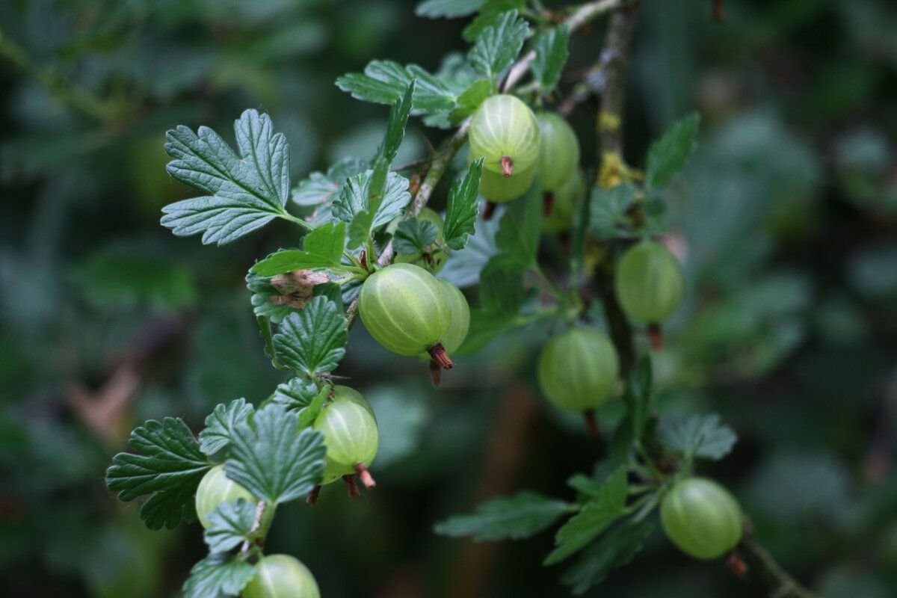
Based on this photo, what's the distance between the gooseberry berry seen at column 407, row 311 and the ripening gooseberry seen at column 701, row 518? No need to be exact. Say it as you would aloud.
one hundred three millimetres
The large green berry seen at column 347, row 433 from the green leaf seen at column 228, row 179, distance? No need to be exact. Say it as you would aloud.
sixty-one millimetres
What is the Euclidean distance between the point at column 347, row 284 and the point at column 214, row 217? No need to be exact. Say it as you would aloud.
twenty-nine millimetres
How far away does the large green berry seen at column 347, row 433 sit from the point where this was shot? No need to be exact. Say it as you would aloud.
two hundred forty-two millimetres
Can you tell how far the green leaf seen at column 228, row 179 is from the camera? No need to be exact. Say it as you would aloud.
two hundred seventy-one millimetres
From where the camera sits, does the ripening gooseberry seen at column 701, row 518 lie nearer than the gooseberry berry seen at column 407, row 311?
no
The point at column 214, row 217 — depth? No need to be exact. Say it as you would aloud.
two hundred sixty-nine millimetres
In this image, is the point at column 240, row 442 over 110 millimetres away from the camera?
yes
